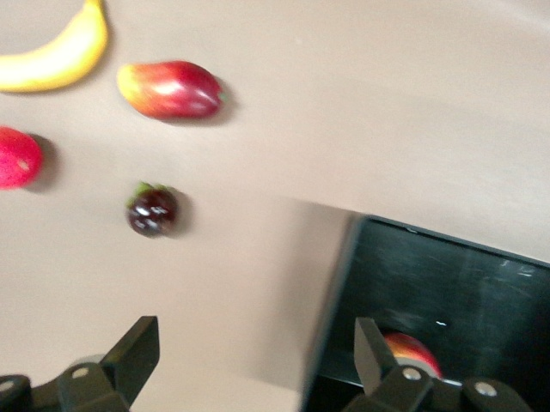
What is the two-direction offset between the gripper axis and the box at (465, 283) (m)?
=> Move the gripper 0.243 m right and 0.051 m down.
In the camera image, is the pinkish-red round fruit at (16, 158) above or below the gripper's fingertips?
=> The pinkish-red round fruit at (16, 158) appears above the gripper's fingertips in the camera image.
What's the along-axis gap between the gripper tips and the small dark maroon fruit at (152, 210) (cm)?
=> The small dark maroon fruit at (152, 210): 22.0 cm.
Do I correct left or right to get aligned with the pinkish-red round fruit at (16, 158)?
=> The pinkish-red round fruit at (16, 158)? left.
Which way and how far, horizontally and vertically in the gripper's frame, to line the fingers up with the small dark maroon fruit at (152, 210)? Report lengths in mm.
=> It's 133 mm left and 42 mm up.
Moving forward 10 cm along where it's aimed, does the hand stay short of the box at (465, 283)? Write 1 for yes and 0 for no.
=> 1
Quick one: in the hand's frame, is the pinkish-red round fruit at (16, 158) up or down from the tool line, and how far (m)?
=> Shift 0.102 m up.
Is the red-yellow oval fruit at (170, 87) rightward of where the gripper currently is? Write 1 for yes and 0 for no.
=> 0
